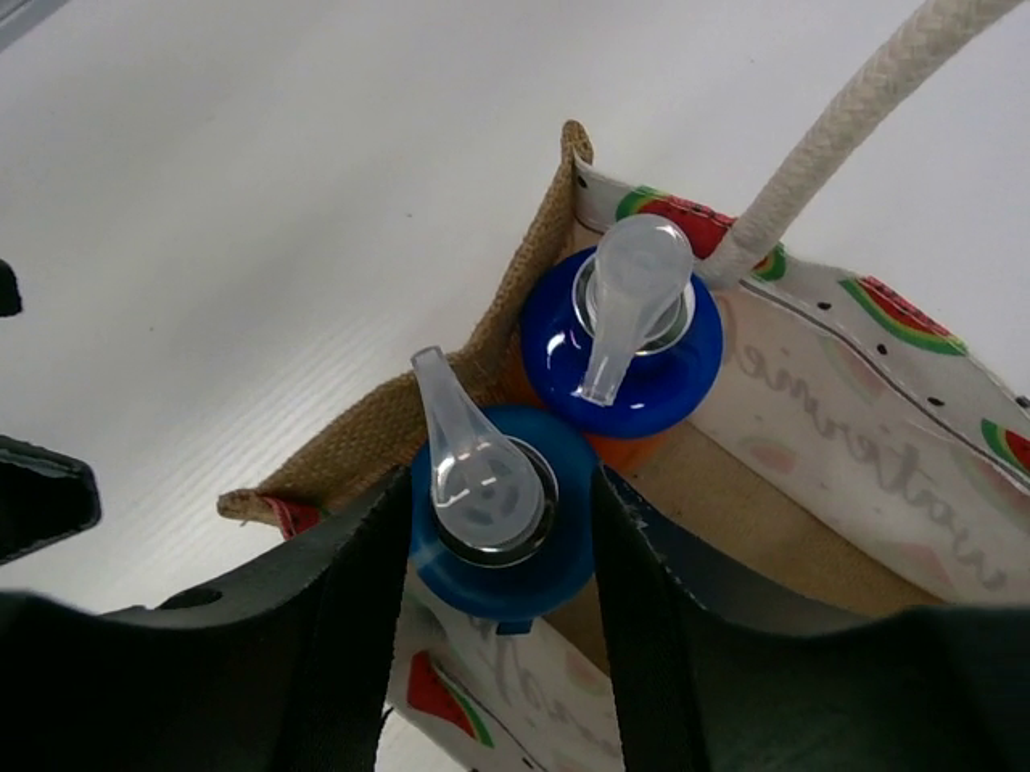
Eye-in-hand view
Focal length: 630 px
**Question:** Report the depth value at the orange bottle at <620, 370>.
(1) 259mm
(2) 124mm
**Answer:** 2

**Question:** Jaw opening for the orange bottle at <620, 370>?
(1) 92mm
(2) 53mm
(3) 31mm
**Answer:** 2

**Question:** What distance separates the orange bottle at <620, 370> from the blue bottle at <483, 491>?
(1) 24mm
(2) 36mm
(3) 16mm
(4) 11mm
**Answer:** 2

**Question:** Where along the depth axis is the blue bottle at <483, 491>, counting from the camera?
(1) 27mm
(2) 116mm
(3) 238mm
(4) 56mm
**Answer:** 2

